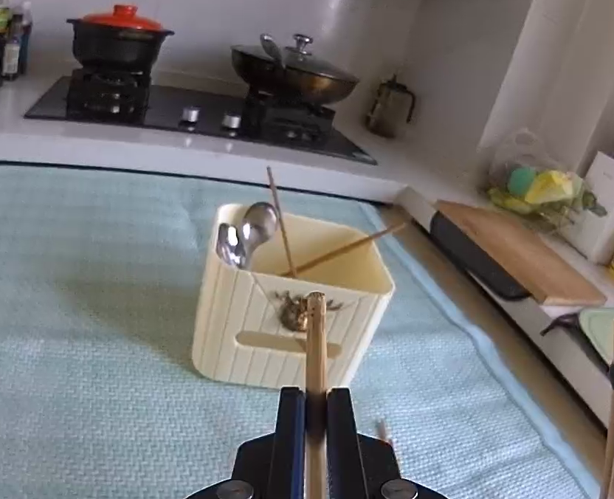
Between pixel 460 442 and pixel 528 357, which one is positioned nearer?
pixel 460 442

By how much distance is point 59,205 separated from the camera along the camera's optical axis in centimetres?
59.7

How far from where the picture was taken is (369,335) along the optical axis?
0.405 meters

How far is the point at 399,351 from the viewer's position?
1.752 feet

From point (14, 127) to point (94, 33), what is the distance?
28.6cm

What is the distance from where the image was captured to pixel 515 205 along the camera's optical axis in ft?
3.348

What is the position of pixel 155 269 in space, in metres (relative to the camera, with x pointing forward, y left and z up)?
(0.538, 0.186, -0.022)

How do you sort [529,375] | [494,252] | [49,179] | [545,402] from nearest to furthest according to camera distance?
[545,402] < [529,375] < [49,179] < [494,252]

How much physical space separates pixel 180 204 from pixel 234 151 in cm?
16.9

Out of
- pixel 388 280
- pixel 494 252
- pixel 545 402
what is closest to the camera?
pixel 388 280

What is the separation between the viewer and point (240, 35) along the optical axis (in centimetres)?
122.9

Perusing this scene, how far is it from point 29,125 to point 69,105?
0.479 feet

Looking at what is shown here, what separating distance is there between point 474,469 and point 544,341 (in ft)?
0.933

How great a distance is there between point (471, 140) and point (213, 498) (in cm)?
116.5

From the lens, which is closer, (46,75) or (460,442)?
(460,442)

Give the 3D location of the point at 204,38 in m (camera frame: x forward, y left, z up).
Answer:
(1.200, 0.294, 0.616)

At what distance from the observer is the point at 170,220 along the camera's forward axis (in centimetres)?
65.1

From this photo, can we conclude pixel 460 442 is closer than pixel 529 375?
Yes

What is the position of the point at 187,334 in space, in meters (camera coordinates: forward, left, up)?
(0.458, 0.124, -0.087)

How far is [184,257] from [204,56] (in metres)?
0.878

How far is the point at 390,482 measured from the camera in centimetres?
7.8

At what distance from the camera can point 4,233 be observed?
502 millimetres

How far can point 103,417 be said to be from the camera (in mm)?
334
